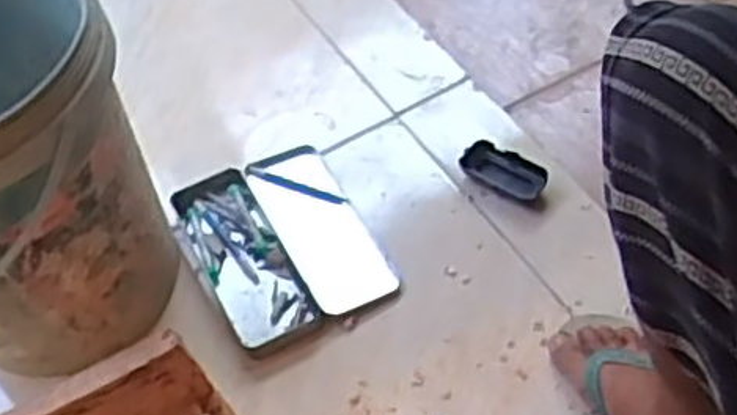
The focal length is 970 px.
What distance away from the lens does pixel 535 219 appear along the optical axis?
3.761ft

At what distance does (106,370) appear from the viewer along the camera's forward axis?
0.920 ft

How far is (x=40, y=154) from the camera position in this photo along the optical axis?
2.796ft

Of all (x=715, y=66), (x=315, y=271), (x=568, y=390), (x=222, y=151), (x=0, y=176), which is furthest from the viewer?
(x=222, y=151)

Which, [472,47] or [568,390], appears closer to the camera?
[568,390]

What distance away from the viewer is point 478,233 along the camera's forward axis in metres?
1.139

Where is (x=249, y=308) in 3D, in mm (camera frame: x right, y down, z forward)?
(-135, 116, 1110)

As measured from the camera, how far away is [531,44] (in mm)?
1409

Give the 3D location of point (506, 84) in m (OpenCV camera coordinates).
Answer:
(0.194, -0.173, 1.360)

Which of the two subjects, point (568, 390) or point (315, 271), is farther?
point (315, 271)

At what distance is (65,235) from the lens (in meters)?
0.944

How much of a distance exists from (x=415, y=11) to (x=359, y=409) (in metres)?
0.671

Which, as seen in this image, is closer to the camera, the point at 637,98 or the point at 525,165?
the point at 637,98

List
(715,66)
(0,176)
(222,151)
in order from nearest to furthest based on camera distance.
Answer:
(715,66) < (0,176) < (222,151)

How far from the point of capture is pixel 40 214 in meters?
0.909

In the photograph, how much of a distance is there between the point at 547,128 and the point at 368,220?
28.7cm

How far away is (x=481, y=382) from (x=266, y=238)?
325 mm

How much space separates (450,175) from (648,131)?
611 mm

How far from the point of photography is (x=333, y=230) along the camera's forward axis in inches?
46.00

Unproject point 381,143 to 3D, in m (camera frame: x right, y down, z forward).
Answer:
(0.017, -0.081, 1.247)

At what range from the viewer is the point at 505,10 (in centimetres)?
145.1

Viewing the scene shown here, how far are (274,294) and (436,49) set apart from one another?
44.8 cm

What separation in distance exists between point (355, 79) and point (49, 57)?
1.392ft
